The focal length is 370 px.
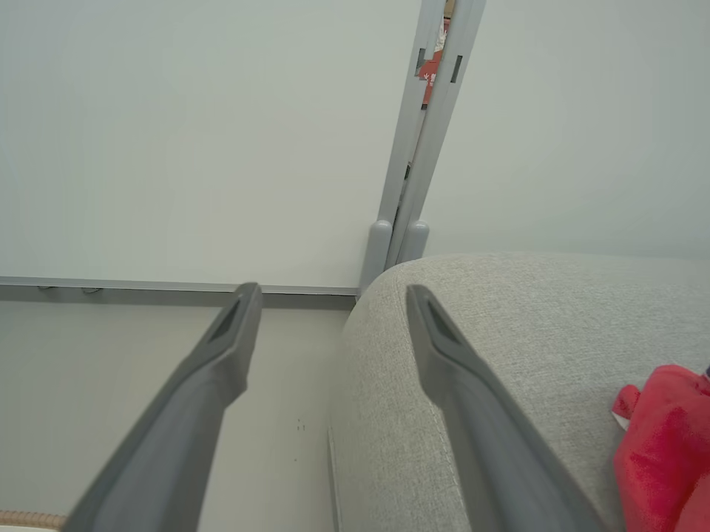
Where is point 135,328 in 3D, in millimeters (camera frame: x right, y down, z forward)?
(-413, 118, 644)

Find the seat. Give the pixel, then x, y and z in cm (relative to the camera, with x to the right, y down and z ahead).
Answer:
(512, 325), at (12.3, 4.7, 29.5)

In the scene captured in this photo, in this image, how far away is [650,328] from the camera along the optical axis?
11.80 inches

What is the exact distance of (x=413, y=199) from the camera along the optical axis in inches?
24.82

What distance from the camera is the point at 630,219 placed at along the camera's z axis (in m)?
0.722

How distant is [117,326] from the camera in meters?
0.639

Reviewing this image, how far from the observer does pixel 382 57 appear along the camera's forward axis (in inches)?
19.35

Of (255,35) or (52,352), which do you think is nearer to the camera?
(255,35)

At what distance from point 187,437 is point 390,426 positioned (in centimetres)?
23.3

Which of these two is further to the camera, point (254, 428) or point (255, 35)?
point (254, 428)

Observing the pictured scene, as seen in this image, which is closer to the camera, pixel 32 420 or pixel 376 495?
pixel 376 495

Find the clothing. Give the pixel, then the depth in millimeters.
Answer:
(697, 443), 165 millimeters

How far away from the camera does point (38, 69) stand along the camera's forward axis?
41.8 cm

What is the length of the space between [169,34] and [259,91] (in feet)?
0.418

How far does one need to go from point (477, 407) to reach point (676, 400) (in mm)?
180

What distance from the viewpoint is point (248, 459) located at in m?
0.503

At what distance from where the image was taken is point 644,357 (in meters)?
0.273

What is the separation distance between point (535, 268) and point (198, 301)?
2.037 feet

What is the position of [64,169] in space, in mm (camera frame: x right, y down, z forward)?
(-437, -146, 498)
